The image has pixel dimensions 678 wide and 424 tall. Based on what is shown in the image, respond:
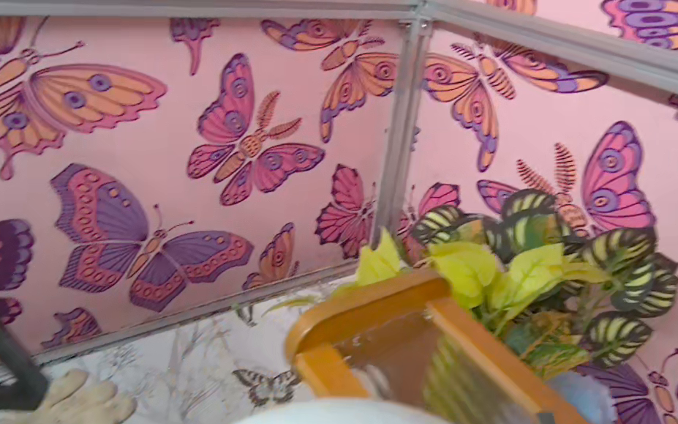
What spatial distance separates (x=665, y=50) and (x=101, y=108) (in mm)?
603

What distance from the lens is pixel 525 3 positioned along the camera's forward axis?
0.602 meters

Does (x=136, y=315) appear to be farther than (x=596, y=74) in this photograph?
Yes

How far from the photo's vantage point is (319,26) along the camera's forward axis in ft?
2.213

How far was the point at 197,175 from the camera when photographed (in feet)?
2.228

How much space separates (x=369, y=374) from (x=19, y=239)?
52.8 centimetres

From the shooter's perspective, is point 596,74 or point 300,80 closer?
point 596,74

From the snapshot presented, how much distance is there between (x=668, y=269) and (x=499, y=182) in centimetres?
28.2

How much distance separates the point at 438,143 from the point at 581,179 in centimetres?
24.3

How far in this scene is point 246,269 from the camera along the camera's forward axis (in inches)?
31.34

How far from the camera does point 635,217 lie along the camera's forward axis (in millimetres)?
538

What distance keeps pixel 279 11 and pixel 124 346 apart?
1.444 feet

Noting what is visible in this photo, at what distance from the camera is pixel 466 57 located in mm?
696

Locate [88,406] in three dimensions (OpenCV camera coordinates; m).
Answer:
(-0.275, 0.197, 0.552)

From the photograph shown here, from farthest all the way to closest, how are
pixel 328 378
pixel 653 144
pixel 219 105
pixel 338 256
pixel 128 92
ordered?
pixel 338 256
pixel 219 105
pixel 128 92
pixel 653 144
pixel 328 378

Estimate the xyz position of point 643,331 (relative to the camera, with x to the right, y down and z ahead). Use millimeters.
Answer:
(277, 100, 450)

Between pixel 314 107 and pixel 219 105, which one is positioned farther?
pixel 314 107

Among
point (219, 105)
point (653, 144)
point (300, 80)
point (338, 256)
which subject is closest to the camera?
point (653, 144)

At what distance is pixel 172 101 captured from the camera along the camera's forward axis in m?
0.615

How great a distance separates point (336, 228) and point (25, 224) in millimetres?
459

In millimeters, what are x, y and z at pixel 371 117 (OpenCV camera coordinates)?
(53, -145, 795)

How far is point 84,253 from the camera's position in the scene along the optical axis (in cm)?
64.3

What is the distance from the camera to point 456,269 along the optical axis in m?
0.372
